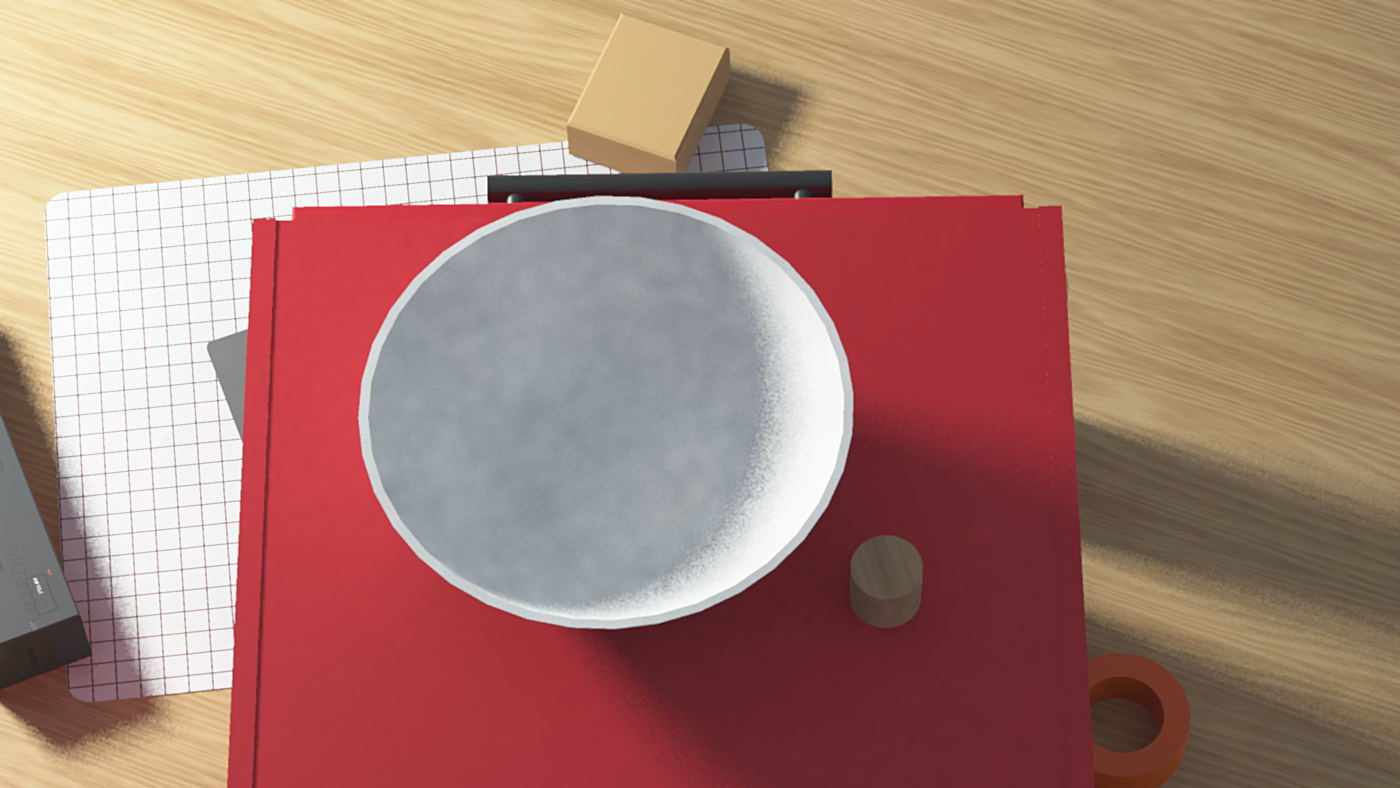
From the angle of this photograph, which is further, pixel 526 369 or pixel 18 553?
pixel 18 553

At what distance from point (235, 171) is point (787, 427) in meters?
0.482

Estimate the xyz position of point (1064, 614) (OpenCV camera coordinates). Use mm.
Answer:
(115, 70, 1451)

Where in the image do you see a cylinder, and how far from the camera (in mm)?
(886, 581), 1436 mm

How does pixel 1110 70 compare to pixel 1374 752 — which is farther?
pixel 1110 70

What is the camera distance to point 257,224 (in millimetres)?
1527

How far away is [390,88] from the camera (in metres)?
1.902

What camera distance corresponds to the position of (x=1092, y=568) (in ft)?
5.866

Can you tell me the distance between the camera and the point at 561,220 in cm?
148.0

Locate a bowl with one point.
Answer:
(606, 412)

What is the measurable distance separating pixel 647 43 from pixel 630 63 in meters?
0.012

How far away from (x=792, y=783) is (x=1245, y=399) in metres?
0.457

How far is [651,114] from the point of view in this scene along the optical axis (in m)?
1.864

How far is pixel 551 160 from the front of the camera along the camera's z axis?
1883 millimetres

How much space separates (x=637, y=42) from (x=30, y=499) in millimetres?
318

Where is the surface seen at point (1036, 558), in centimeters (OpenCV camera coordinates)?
(10.7, 5.2, 146.2)

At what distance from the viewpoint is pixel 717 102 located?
1.892m

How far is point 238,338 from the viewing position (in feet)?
6.047

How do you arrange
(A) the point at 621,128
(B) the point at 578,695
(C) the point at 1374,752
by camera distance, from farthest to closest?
(A) the point at 621,128
(C) the point at 1374,752
(B) the point at 578,695
